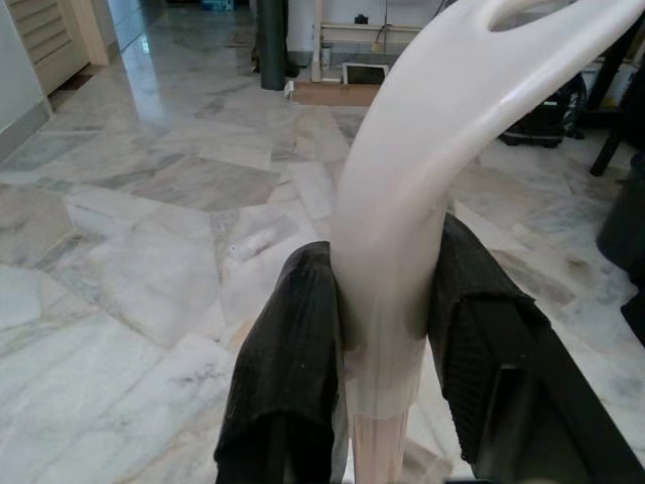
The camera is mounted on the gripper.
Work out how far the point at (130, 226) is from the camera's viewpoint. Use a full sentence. In camera coordinates, the point at (130, 226) has a depth of 1.196 m.
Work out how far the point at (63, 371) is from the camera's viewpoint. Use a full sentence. In camera coordinates, the point at (63, 371) has a depth of 0.845 m.
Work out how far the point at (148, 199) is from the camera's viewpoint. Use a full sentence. In camera coordinates, the point at (148, 199) has a depth of 1.303 m.
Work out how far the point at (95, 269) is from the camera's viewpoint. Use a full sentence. In camera coordinates, the point at (95, 269) has a depth of 1.058 m.
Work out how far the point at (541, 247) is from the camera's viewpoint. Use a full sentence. In camera coordinates, the point at (541, 247) has a depth of 1.190 m.
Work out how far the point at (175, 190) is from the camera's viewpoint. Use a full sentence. In camera coordinates, the point at (175, 190) has a depth of 1.347 m.
